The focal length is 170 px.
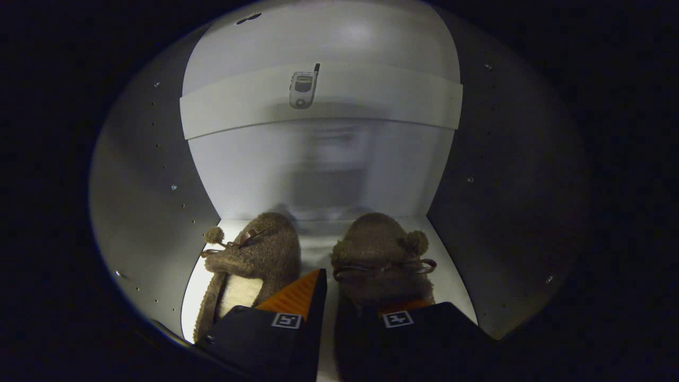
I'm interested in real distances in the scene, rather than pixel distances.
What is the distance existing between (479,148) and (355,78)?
14.7 centimetres

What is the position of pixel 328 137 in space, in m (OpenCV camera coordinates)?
(-0.016, -0.071, 0.168)

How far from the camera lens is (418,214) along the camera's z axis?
0.814 feet

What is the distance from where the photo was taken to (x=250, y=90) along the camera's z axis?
123mm

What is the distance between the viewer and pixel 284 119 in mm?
150

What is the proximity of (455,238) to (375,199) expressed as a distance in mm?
121

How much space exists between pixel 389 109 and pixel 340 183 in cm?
11.2

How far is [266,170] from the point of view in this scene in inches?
7.44

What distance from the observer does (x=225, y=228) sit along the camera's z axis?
0.22 meters

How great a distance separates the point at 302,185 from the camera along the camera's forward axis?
0.21 m

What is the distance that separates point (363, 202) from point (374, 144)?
0.09m

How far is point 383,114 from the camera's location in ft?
0.51

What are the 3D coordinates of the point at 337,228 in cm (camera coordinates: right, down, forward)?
(-0.8, 4.7, 22.5)

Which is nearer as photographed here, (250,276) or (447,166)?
(250,276)

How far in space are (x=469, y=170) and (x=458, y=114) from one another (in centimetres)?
7.7

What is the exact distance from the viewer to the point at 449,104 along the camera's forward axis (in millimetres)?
142

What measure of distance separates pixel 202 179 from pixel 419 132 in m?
0.29

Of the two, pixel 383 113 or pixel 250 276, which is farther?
pixel 383 113

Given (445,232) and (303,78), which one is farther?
(445,232)

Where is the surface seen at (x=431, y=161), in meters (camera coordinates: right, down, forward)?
(0.108, -0.052, 0.192)

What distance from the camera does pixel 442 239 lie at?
0.20 metres

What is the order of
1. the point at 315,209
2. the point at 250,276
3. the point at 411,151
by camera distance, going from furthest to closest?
1. the point at 315,209
2. the point at 411,151
3. the point at 250,276

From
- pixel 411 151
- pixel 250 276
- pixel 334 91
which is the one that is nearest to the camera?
pixel 250 276
